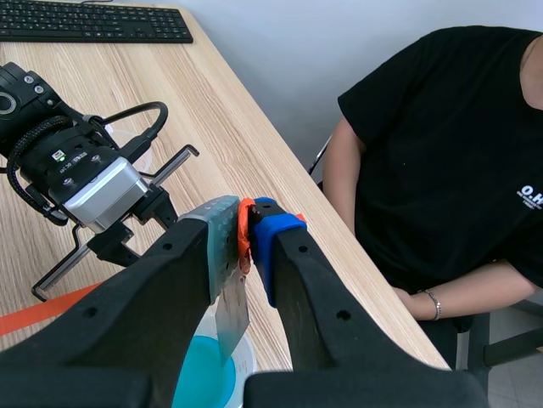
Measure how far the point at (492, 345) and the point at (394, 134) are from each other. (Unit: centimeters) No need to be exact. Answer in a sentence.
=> Between the point at (492, 345) and the point at (394, 134), the distance is 100 centimetres.
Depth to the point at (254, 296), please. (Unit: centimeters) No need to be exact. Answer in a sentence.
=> The point at (254, 296) appears at a camera distance of 43 centimetres.
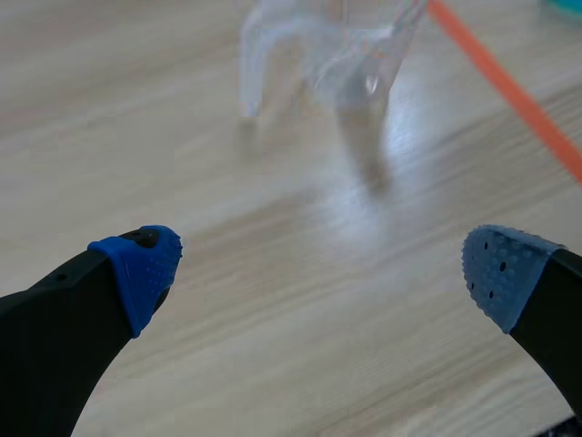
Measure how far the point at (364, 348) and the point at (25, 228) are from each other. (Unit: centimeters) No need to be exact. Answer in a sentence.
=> Between the point at (364, 348) and the point at (25, 228), the distance is 27 centimetres.
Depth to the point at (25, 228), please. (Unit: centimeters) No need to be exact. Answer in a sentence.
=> The point at (25, 228) appears at a camera distance of 27 centimetres.
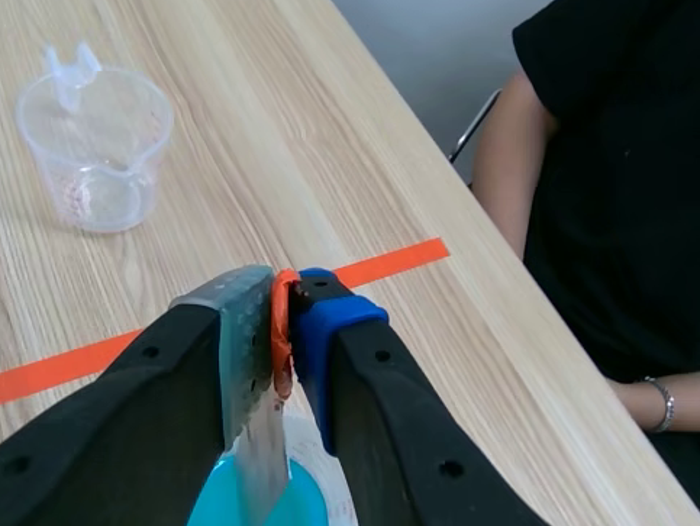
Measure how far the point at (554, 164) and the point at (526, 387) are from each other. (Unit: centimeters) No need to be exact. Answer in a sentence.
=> Between the point at (554, 164) and the point at (526, 387), the distance is 34 centimetres.
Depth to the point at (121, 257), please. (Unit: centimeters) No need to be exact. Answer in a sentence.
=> The point at (121, 257) appears at a camera distance of 41 centimetres.
